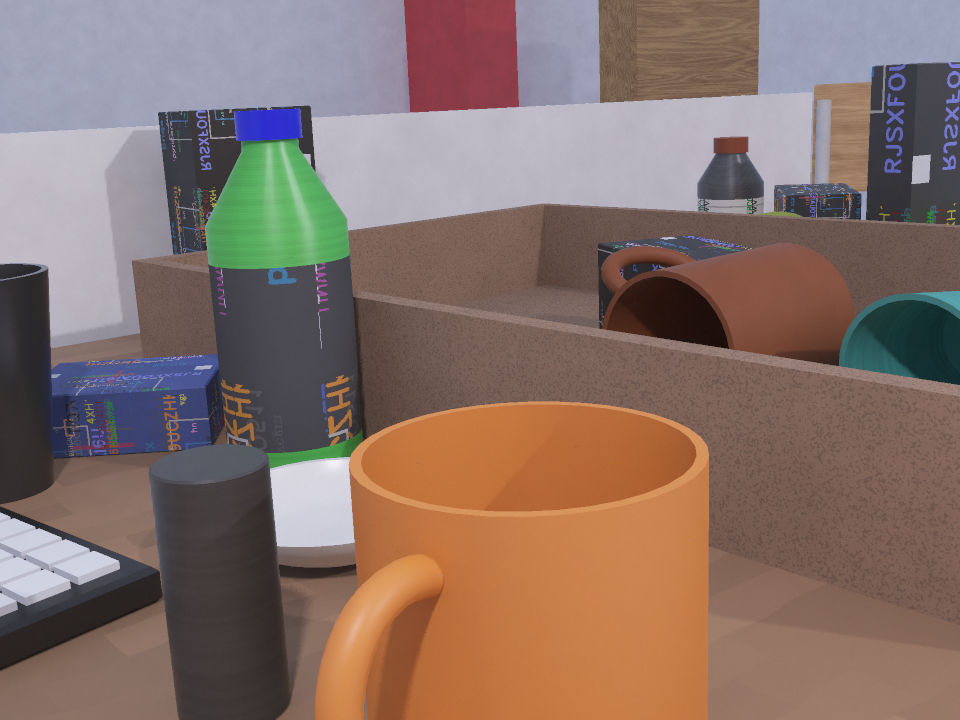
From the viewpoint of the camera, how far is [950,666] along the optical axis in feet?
1.06

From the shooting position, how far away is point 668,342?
0.42 metres

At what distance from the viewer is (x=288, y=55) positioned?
377.1cm

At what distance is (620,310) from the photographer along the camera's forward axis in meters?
0.56

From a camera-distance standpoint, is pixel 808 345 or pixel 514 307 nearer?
pixel 808 345

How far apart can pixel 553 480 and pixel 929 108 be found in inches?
23.55

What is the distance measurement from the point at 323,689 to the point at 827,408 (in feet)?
0.71

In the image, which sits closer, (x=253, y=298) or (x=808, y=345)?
(x=253, y=298)

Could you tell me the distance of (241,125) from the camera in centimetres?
48.9

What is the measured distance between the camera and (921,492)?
34.8 centimetres

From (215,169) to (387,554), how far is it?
0.60 metres

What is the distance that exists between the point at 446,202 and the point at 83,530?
0.65m

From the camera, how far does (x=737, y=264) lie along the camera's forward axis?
1.803ft

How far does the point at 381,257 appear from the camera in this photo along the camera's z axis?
0.85m

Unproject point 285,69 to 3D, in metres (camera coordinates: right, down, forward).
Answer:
(-0.675, -1.008, 3.777)

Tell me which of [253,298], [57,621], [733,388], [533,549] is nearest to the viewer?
[533,549]

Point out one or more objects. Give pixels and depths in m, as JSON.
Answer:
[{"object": "box", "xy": [136, 405], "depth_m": 0.553}]

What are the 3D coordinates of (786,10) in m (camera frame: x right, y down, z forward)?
(1.271, -1.449, 4.512)
